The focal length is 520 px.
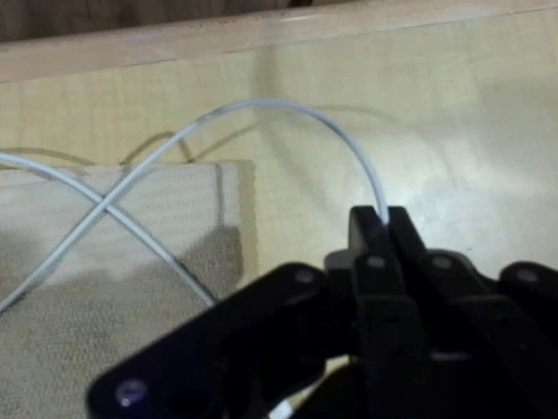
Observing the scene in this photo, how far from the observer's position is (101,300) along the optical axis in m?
0.237

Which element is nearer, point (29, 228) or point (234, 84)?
point (29, 228)

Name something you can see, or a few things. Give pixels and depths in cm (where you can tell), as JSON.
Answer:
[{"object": "tabletop", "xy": [525, 93], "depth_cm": 28.5}, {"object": "cable", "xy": [265, 104]}]

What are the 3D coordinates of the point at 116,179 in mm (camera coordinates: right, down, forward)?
(-76, -14, 243)

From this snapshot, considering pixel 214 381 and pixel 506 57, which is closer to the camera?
pixel 214 381

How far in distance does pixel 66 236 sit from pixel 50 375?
60 millimetres

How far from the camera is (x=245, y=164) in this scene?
26.3 centimetres

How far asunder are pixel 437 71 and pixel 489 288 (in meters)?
0.187

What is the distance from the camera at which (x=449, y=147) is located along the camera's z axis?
0.912 ft

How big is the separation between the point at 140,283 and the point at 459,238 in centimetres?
16.5

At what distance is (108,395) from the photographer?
3.40 inches

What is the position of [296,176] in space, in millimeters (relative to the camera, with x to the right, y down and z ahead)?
(9, -17, 266)

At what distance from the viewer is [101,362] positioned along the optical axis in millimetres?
234

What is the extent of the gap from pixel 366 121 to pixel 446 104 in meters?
0.047

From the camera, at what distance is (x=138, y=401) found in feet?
0.279

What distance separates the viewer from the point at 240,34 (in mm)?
267

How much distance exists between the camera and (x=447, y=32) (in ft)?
0.922

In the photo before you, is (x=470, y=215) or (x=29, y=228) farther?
(x=470, y=215)
